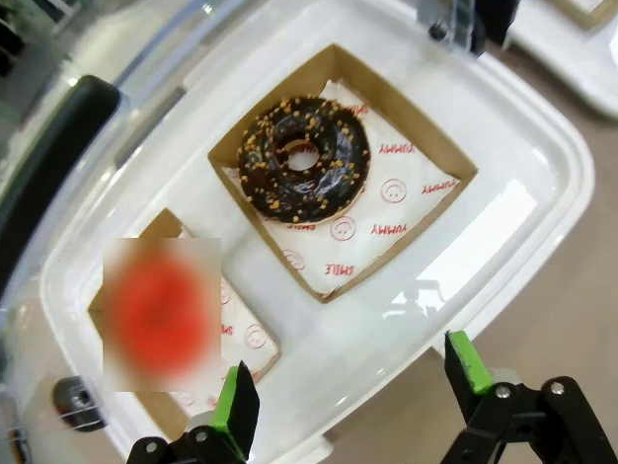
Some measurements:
pixel (139, 331) camera depth: 25cm
pixel (263, 136) camera depth: 23cm
pixel (210, 334) depth (from camera): 25cm
pixel (427, 215) camera depth: 23cm
pixel (245, 344) camera depth: 25cm
measured depth of pixel (399, 413): 23cm
depth of pixel (252, 193): 24cm
